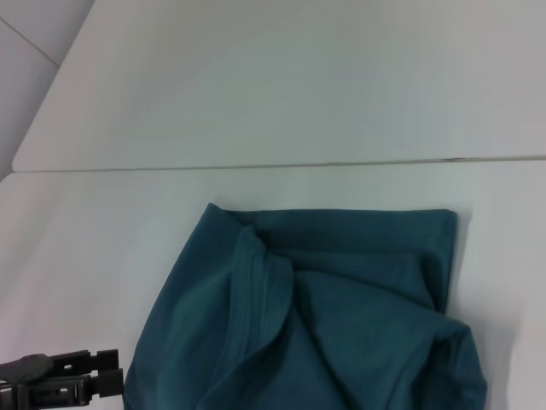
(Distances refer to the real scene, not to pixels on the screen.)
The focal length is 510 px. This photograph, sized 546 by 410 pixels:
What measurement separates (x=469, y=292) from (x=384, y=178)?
0.126 meters

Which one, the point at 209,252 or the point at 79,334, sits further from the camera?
the point at 79,334

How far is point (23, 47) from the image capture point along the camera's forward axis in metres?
0.861

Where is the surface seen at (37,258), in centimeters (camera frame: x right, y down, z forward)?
(-30.6, 6.5, 66.4)

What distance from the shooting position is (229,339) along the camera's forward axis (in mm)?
409

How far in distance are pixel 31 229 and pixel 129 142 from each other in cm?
18.2

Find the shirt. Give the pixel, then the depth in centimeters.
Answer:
(341, 315), 37.6 centimeters

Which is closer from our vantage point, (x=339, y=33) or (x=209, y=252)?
(x=209, y=252)

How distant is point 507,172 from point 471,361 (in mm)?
148

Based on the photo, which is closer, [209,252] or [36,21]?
[209,252]

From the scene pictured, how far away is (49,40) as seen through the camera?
0.897 meters

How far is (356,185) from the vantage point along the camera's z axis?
18.09 inches

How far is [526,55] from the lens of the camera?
1.419 ft

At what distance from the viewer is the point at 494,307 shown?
1.158 feet

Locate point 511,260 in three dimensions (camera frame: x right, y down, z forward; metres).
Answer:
(0.162, 0.036, 0.362)

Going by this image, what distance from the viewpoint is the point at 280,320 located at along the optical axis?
1.257 ft

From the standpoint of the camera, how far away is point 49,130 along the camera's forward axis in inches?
32.00

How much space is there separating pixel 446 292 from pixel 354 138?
0.582 ft
